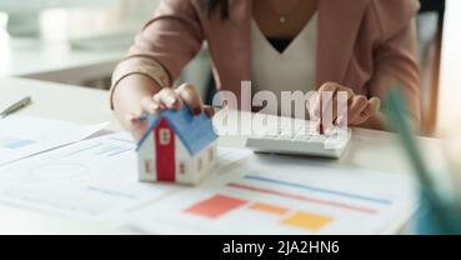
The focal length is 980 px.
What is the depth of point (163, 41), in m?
1.494
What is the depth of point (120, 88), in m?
1.343
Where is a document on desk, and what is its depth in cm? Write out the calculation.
Pixel: (285, 201)
Opposite edges: (133, 216), (415, 194)
Apparent size = sqrt((415 - 133)**2 + (216 - 194)**2) = 283 px
True size ~ 28.6 cm
Depth = focal length * true size / apparent size = 980 * 28.6 / 283 = 99.0 cm
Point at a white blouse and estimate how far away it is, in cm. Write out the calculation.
Pixel: (285, 64)
Opposite edges: (277, 113), (315, 14)
Apparent size = sqrt((315 - 277)**2 + (113 - 14)**2) = 106 px
True size ~ 16.9 cm
Depth = focal length * true size / apparent size = 980 * 16.9 / 106 = 156.2 cm
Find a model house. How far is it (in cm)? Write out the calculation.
Pixel: (178, 148)
Opposite edges: (139, 171), (213, 128)
Apparent size = sqrt((213 - 139)**2 + (171 - 128)**2) = 86 px
True size ~ 9.0 cm
Depth = focal length * true size / apparent size = 980 * 9.0 / 86 = 102.6 cm
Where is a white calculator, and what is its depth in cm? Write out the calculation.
Pixel: (301, 141)
Opposite edges: (246, 141), (349, 141)
Apparent size = 349 - 246 = 103 px
True size ~ 12.2 cm
Depth = focal length * true size / apparent size = 980 * 12.2 / 103 = 116.1 cm
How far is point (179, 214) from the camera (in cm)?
95.4
